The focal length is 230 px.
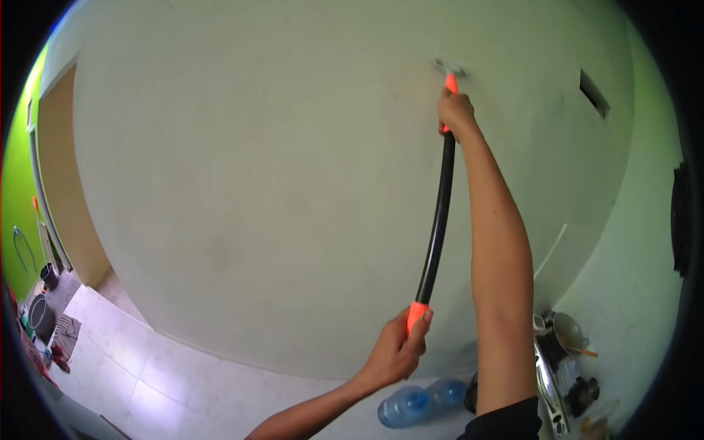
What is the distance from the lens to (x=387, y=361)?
24.3cm

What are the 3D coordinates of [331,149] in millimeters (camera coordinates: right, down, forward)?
(-31, -175, 539)

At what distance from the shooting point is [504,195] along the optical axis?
23.4cm

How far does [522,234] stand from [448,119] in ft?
0.698

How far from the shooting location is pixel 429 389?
1.045 meters

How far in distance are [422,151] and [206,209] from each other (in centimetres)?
64.3

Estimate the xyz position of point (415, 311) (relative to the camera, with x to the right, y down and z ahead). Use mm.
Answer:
(99, 128, 286)

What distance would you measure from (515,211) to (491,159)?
82mm

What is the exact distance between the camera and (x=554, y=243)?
655 mm

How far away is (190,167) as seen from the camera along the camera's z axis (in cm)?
52.8

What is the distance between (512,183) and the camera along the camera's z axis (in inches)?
19.68

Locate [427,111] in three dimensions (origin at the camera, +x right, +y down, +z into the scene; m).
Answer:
(0.208, -0.271, 0.488)

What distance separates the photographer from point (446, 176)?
1.086 ft

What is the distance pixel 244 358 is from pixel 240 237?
35.80 inches

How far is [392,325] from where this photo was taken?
0.282m

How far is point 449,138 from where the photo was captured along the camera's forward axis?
0.342 m
